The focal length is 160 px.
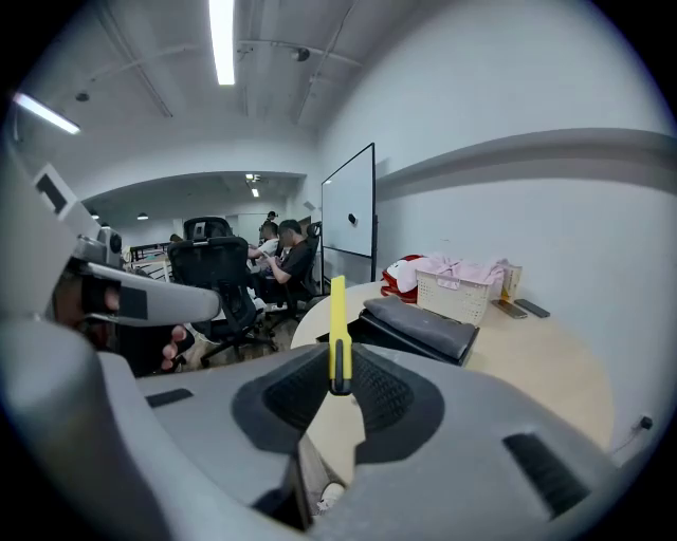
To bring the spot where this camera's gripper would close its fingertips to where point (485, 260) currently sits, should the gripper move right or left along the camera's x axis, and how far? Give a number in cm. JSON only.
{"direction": "right", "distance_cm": 79.3}

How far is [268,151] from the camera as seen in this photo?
234.5cm

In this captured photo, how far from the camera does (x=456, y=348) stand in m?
0.206

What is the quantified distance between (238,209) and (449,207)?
5103 mm

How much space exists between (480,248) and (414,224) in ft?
1.697

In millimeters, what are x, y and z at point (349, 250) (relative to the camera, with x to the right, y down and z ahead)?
(103, -143, 1530)

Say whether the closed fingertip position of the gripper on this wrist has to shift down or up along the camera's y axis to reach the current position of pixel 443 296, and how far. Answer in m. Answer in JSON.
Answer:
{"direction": "down", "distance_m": 0.045}

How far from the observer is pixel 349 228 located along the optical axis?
1485 millimetres

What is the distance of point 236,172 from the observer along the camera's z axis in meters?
2.288

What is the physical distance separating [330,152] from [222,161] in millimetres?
1867

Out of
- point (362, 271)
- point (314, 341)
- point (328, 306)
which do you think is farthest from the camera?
point (362, 271)

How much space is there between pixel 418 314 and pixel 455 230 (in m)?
0.783

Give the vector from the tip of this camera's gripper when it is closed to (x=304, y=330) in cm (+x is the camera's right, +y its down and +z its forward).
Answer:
(-9.3, 13.2, 32.6)

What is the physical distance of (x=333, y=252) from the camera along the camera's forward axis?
258.1cm

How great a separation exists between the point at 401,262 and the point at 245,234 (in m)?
4.843

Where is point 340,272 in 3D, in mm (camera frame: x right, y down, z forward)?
(17, 99, 2447)

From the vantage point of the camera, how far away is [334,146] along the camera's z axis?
1950mm

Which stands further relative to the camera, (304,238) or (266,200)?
(266,200)

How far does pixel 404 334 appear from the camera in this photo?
28.7cm

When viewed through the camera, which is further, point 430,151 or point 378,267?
point 378,267

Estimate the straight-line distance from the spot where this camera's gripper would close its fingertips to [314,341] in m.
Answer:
0.311

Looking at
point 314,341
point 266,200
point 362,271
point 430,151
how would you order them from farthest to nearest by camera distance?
point 266,200, point 362,271, point 430,151, point 314,341

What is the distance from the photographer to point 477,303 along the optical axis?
366 mm

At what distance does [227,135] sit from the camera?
1.976 meters

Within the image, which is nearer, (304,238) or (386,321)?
(386,321)

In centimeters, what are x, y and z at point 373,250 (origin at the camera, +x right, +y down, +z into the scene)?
(26.2, -11.1, 117.1)

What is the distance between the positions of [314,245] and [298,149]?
2254 mm
